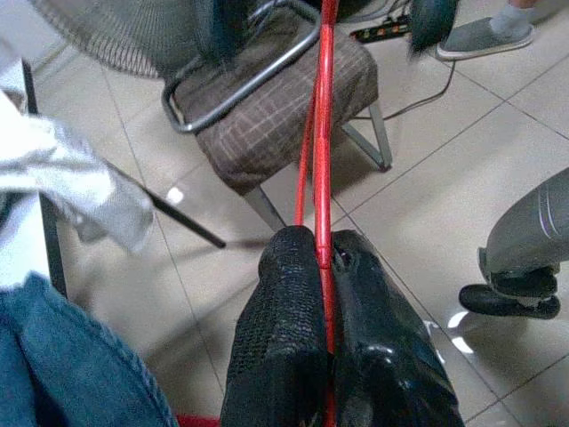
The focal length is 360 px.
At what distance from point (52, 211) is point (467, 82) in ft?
3.76

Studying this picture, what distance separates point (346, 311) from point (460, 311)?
872 millimetres

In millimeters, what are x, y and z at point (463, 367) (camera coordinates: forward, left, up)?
(751, -361, -308)

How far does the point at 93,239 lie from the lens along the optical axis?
0.50 m

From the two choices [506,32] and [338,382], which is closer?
[338,382]

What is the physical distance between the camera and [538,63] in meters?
1.04

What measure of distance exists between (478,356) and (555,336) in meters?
0.15

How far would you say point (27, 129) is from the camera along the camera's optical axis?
1.432ft

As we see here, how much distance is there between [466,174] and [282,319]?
1.03 m

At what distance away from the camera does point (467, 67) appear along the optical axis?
1.14m

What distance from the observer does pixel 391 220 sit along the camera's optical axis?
0.99 metres

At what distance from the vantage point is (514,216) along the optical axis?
1.447 ft

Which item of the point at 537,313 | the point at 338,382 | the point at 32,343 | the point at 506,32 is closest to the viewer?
the point at 338,382

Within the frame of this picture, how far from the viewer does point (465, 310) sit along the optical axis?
32.25 inches

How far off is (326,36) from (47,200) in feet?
1.42

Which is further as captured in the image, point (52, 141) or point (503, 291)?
point (503, 291)

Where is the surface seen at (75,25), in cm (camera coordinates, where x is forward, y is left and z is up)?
(63.6, 37.5, 34.0)

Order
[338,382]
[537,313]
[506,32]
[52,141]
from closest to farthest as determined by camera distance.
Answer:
[338,382], [52,141], [537,313], [506,32]

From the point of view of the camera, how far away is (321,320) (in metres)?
0.06

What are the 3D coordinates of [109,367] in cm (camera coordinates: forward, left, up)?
(23.6, 11.6, -9.7)

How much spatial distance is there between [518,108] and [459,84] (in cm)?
19.4

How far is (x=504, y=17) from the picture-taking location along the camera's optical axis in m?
1.05

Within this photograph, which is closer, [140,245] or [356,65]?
[140,245]
